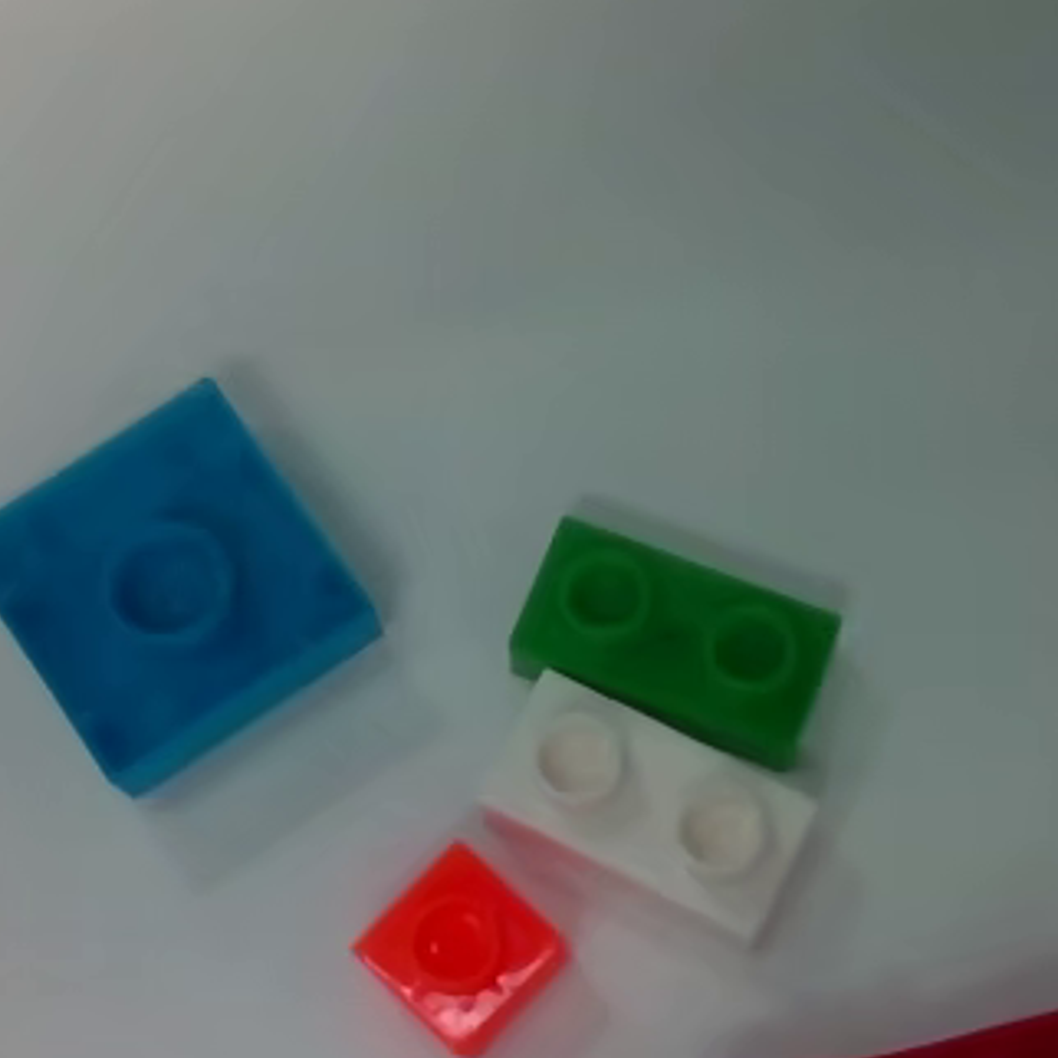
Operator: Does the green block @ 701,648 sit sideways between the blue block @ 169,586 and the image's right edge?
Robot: Yes.
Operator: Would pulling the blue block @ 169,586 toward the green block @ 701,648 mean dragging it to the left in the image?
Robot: No.
